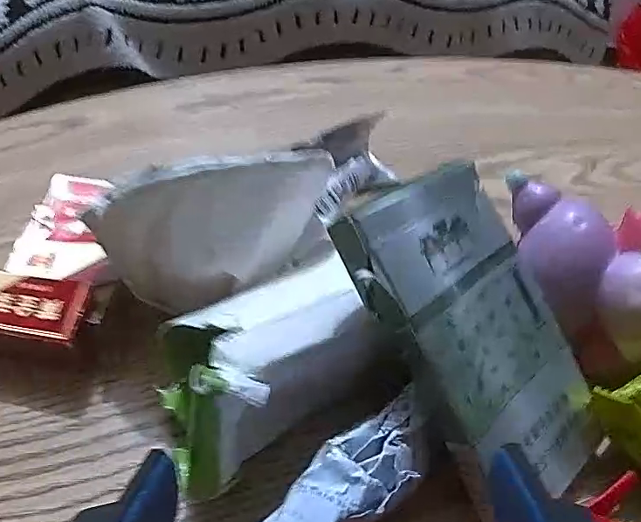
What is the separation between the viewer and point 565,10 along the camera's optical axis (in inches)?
36.27

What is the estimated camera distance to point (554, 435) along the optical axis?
0.14 meters

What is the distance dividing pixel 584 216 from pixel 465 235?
0.215 feet

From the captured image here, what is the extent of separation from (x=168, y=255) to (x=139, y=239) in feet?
0.04

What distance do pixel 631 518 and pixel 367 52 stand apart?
0.84 meters

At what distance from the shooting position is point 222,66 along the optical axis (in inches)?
31.00

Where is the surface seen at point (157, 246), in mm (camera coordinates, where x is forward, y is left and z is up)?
(162, 50, 5)

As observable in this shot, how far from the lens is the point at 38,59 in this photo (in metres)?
0.67

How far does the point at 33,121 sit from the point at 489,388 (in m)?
0.35

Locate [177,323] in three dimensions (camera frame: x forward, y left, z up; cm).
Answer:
(13.8, 3.8, -1.6)

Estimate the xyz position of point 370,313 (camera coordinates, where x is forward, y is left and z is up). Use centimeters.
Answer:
(13.8, -1.3, -1.3)

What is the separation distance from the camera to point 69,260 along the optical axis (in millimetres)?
186

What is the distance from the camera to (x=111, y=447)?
0.511ft

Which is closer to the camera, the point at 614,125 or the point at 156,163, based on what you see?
the point at 156,163

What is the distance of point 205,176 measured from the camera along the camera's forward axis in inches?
6.29

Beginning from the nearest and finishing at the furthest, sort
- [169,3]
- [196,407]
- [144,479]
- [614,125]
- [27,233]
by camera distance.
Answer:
[144,479]
[196,407]
[27,233]
[614,125]
[169,3]

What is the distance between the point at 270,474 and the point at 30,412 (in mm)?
89

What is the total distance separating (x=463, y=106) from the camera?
0.37 m

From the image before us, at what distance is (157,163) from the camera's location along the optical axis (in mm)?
291

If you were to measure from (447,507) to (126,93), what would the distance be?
1.169ft

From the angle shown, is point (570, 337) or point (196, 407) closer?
point (196, 407)

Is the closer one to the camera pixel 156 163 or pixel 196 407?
pixel 196 407

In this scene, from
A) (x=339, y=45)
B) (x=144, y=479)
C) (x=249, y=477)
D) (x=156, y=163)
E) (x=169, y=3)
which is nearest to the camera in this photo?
(x=144, y=479)
